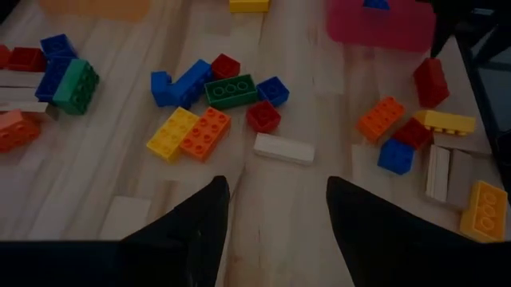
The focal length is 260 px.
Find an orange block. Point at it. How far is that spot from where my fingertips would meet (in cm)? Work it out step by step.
Where the fingertips would meet: at (281, 191), depth ≈ 11.0 cm
Orange block: at (211, 127), depth ≈ 31.0 cm
Forward = object depth − fingertip depth = 31.0 − 11.0 = 20.0 cm
Right of the fingertips ≈ -6.4 cm
Down from the fingertips ≈ -4.2 cm
Distance = √(forward² + right² + down²) = √(20.0² + (-6.4)² + (-4.2)²) = 21.4 cm
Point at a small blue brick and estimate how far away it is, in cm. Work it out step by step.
Pixel: (274, 92)
Edges: (260, 99), (285, 86)
Size in pixels = √((285 − 260)² + (99 − 86)²) = 28 px
Actual size ≈ 3.8 cm
Distance = focal length × actual size ÷ size in pixels = 260 × 3.8 ÷ 28 = 35.3 cm
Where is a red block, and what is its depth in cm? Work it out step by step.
Pixel: (428, 75)
Edges: (426, 59), (436, 106)
Size in pixels = √((436 − 426)² + (106 − 59)²) = 48 px
Actual size ≈ 7.0 cm
Distance = focal length × actual size ÷ size in pixels = 260 × 7.0 ÷ 48 = 37.9 cm
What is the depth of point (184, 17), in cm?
41.8
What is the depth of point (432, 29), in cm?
39.5
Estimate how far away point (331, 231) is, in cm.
28.9
